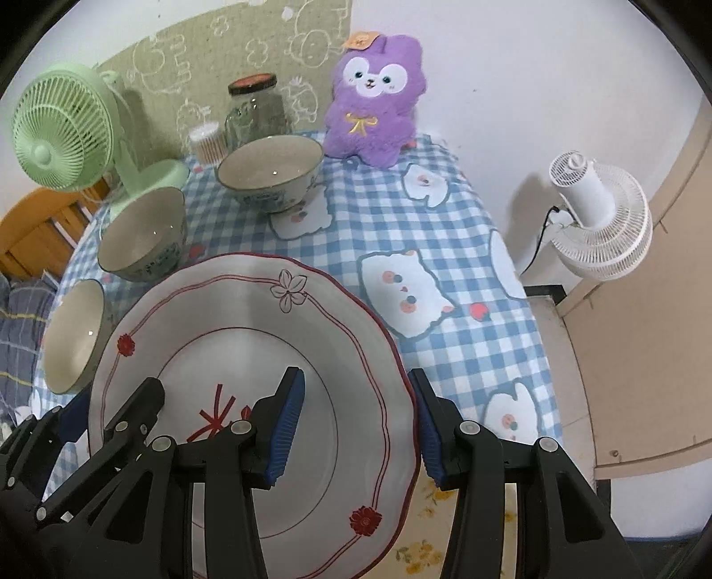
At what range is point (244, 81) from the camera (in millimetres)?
265

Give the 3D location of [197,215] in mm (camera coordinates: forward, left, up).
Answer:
(320, 216, 124)

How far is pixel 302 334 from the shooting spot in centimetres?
12.7

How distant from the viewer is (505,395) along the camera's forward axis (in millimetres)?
216

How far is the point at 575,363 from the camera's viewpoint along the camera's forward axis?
959mm

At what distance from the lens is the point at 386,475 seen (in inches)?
3.42

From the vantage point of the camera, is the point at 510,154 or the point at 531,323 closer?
the point at 531,323

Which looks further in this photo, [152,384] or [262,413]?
[152,384]

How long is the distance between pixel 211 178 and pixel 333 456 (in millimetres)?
427

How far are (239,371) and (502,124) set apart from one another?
0.603 meters

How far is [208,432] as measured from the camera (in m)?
0.116

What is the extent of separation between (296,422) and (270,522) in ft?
0.197

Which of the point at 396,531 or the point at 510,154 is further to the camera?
the point at 510,154

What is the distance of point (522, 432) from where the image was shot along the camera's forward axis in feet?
0.649

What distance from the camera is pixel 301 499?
0.102 m

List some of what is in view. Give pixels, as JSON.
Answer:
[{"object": "white fan", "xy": [596, 214]}]

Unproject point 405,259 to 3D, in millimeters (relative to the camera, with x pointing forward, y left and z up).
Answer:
(287, -54, 50)

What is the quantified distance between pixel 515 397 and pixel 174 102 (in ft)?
2.111
